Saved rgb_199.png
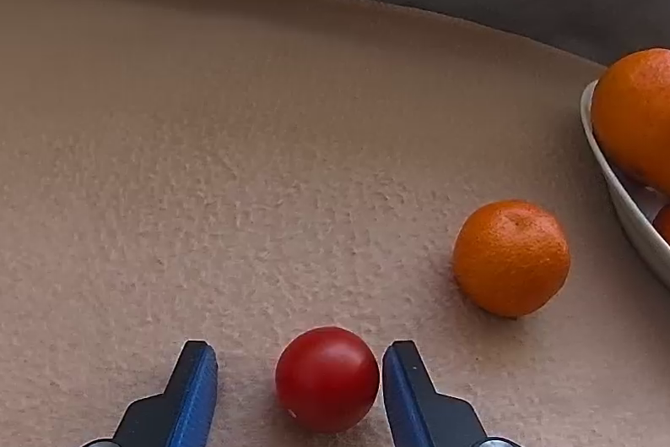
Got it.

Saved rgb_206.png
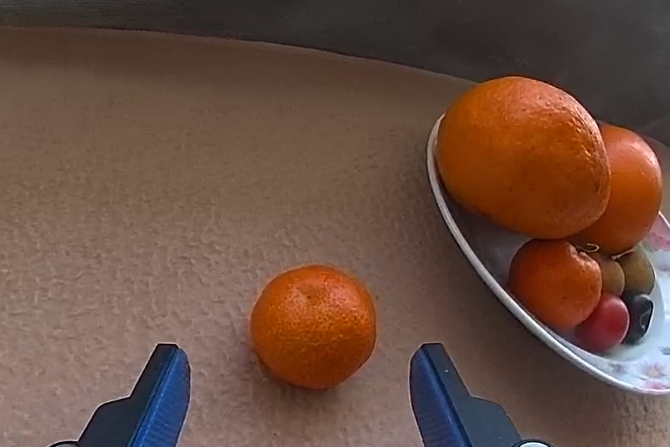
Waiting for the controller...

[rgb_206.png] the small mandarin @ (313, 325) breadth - 4 cm
